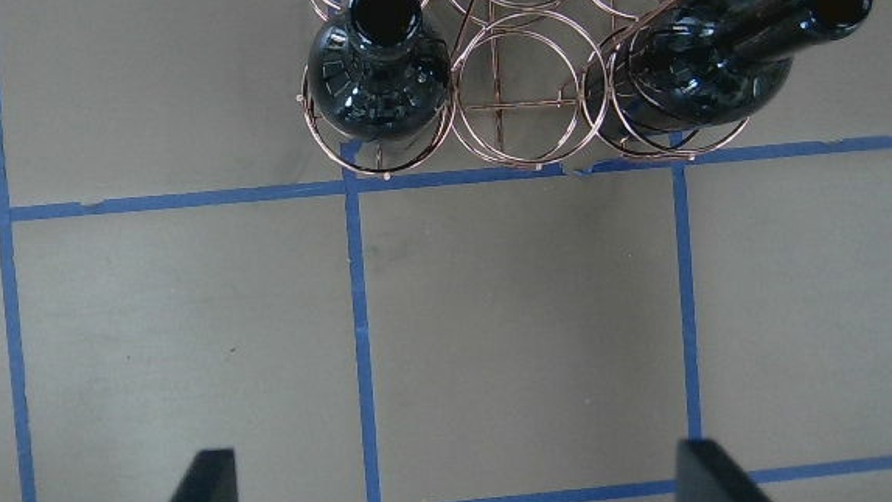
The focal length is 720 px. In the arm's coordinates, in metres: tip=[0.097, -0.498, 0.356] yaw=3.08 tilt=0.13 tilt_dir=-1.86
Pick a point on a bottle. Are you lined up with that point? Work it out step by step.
Bottle: at (379, 58)
Spot straight below the gripper: (403, 290)
Gap right in the image ≈ -0.015 m
Gap up in the image ≈ 0.112 m
Image right, in the arm's axes = (cos(yaw), sin(yaw)) = (cos(3.08), sin(3.08)) = (-0.998, 0.062)
Image up, in the arm's axes = (-sin(yaw), cos(yaw)) = (-0.062, -0.998)
Move = gap right × image right + gap up × image up = -0.015 × (-0.998, 0.062) + 0.112 × (-0.062, -0.998) = (0.008, -0.113) m
New position = tip + move = (0.097, -0.498) + (0.008, -0.113) = (0.105, -0.611) m
Length of the move = √(0.008² + (-0.113)²) = 0.113 m
Lined up (within 0.02 m)? 0.113 ≥ 0.02, so no
